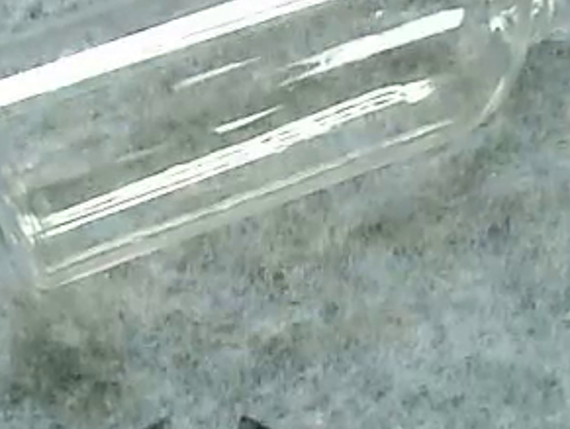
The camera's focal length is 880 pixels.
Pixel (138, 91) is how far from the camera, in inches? approximately 7.1 in
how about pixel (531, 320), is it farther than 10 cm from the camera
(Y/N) Y
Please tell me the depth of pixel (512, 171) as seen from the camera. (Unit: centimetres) approximately 17.5 cm
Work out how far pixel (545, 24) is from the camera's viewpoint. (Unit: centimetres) approximately 18.8 cm
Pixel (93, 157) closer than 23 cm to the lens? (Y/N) Y
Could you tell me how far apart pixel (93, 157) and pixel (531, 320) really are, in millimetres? approximately 89 mm
